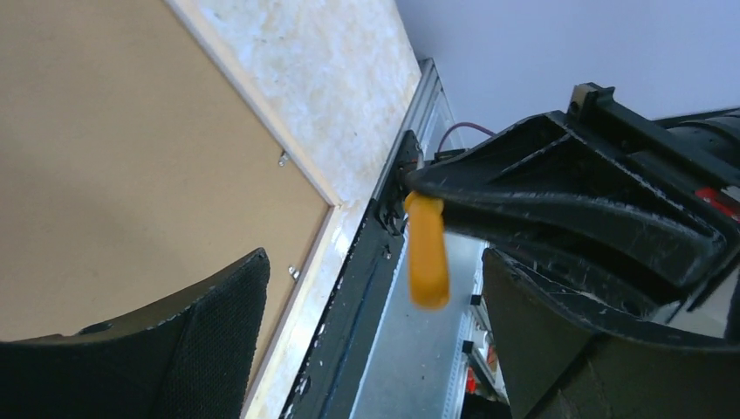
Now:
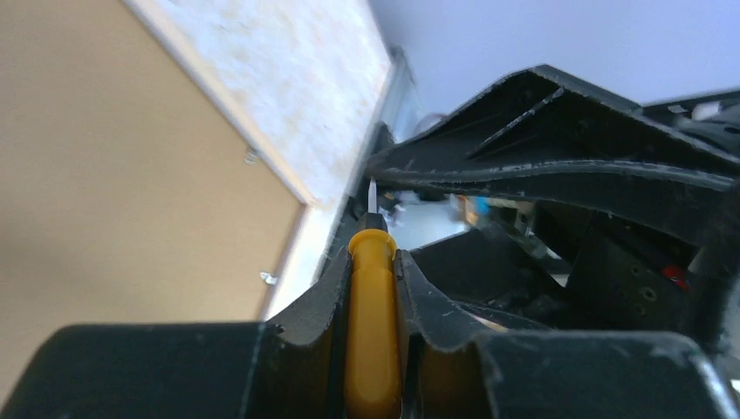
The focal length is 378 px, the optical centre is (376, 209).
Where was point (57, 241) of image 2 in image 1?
[116, 226]
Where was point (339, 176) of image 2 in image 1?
[366, 181]
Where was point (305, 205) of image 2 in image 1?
[332, 206]
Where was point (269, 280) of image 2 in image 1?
[296, 275]
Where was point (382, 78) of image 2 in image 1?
[412, 87]
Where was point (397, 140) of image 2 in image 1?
[425, 149]
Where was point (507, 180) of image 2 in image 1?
moved
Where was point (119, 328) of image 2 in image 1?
on the gripper
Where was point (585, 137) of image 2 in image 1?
moved
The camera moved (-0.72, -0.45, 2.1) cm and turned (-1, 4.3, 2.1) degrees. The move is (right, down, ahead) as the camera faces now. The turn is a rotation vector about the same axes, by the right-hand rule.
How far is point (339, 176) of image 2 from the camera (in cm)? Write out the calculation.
In image 1: (366, 181)
Lens distortion: small
Without the rotation = (366, 181) rotated by (1, -4.3, -2.1) degrees = (336, 175)
Disparity in x = 336 - 339 = -3 px, too small to triangulate
Depth by eye ≈ 53.0 cm
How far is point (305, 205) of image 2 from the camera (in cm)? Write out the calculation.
In image 1: (332, 206)
Lens distortion: small
Without the rotation = (332, 206) rotated by (1, -4.3, -2.1) degrees = (303, 201)
Disparity in y = 201 - 205 = -4 px, too small to triangulate
Depth by eye ≈ 44.6 cm
